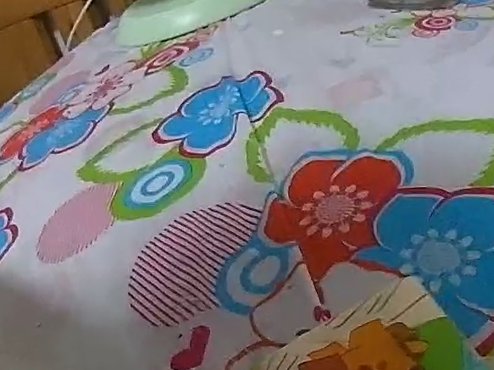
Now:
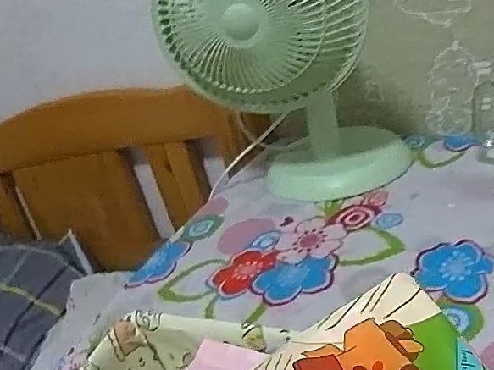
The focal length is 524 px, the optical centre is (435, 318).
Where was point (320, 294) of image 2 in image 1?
[68, 152]
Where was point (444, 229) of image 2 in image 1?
[246, 61]
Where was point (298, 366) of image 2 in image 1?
moved
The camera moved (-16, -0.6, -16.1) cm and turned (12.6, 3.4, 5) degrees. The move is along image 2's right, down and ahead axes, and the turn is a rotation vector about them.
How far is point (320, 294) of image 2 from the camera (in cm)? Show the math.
Same point in image 1: (68, 152)
Lens distortion: too large to triangulate
Depth by eye ≈ 41.9 cm
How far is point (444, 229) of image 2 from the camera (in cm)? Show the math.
Same point in image 1: (246, 61)
Lens distortion: too large to triangulate
Depth by eye ≈ 47.7 cm
